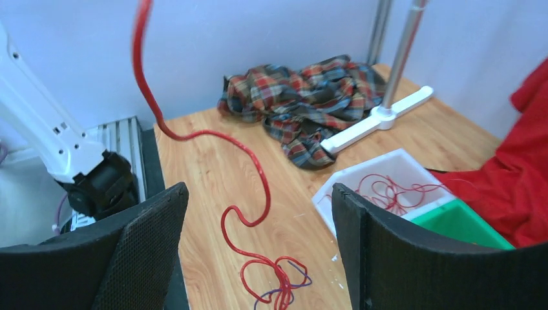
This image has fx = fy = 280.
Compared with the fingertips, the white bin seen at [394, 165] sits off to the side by 22 cm right.
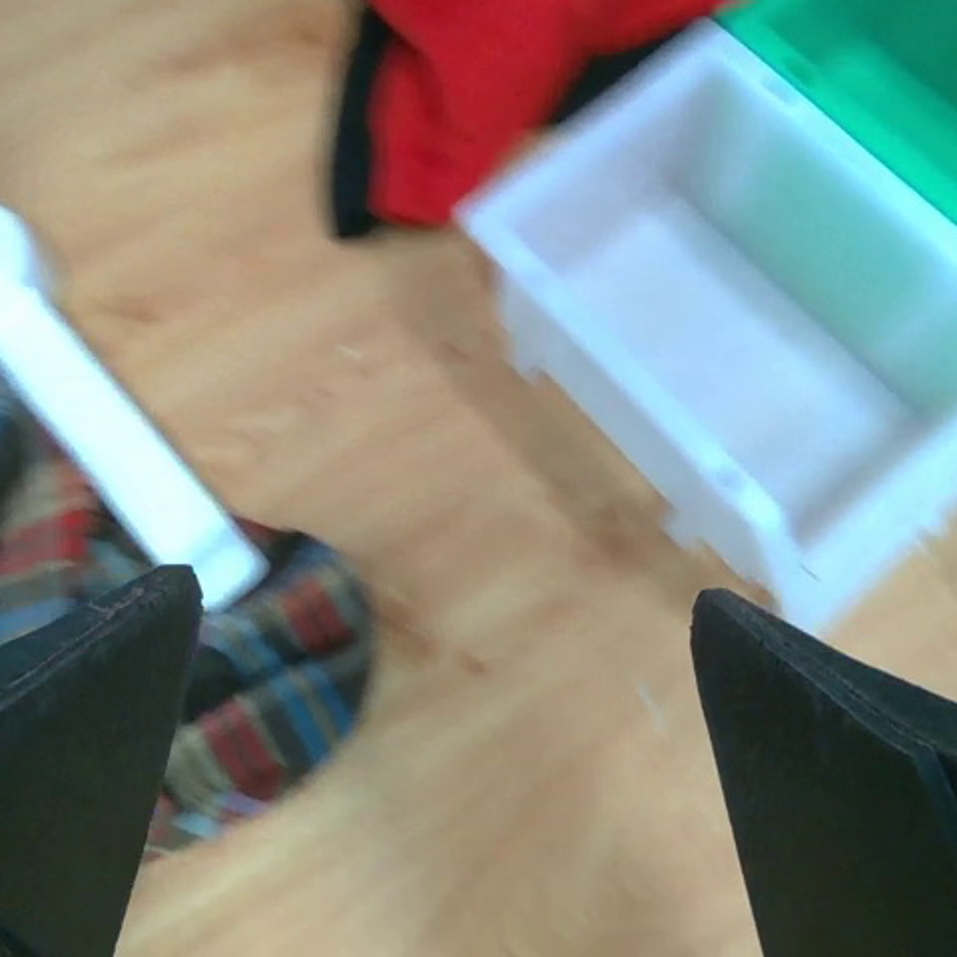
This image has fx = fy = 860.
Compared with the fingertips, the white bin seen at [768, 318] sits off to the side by 13 cm right.
